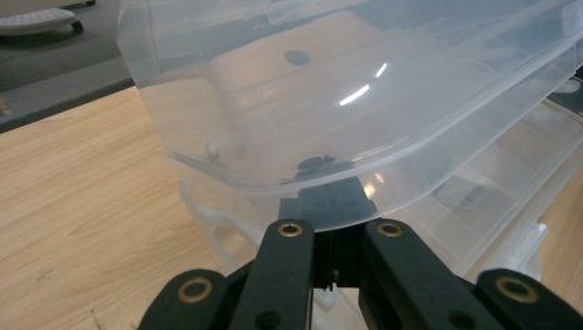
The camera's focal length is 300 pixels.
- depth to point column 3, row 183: 307 millimeters
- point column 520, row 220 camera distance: 329 millimeters
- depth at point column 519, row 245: 309 millimeters
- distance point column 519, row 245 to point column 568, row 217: 87 millimeters
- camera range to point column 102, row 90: 1292 millimeters
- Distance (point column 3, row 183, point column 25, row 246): 88 millimeters
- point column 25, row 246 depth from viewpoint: 268 millimeters
